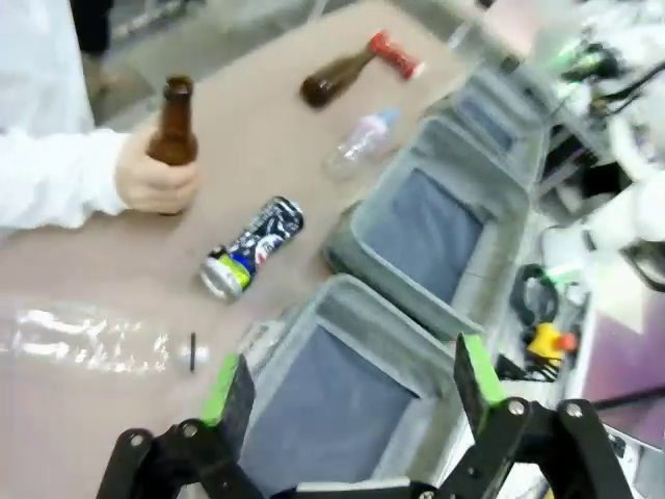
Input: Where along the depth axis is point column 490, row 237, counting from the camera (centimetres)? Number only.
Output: 59.0
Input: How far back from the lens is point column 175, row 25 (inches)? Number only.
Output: 67.1
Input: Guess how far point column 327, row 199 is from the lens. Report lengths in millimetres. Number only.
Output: 530
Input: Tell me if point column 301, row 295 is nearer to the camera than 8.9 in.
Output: No.
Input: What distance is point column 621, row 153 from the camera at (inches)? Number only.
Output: 58.3
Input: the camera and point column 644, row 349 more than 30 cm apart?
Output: Yes.
